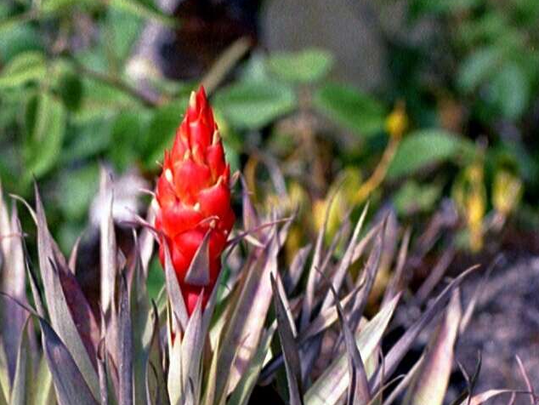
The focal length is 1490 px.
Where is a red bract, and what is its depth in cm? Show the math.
Position in the image: (194, 201)
Edges: (191, 310), (199, 88)
Apparent size = √((199 - 191)² + (310 - 88)²) = 222 px
True size ≈ 13.4 cm
Depth = focal length × true size / apparent size = 1490 × 13.4 / 222 = 89.9 cm
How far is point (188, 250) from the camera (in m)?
0.915
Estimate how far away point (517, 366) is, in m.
1.316
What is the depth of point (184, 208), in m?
0.906
